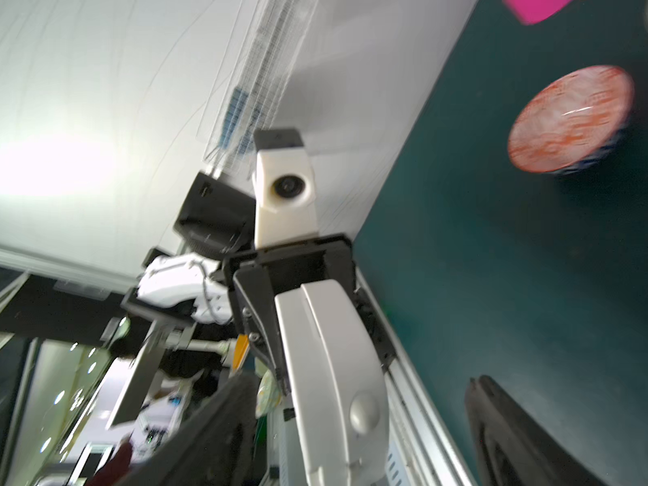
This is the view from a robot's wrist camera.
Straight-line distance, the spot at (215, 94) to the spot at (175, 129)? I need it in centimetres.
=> 11.4 centimetres
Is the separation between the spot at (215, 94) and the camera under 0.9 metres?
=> yes
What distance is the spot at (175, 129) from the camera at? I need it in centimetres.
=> 62.0 centimetres
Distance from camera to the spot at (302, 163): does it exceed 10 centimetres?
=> yes
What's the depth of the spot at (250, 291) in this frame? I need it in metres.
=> 0.181 metres
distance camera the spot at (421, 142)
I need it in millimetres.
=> 624 millimetres
